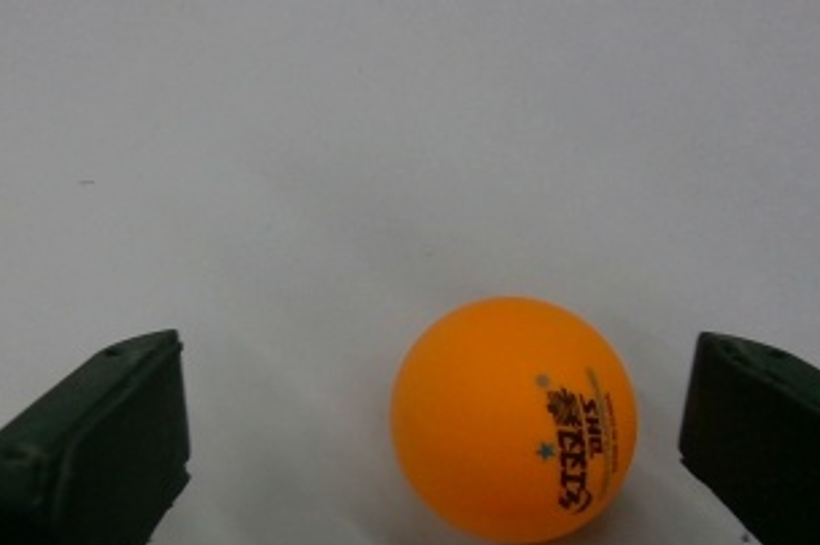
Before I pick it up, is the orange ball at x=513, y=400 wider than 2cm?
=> yes
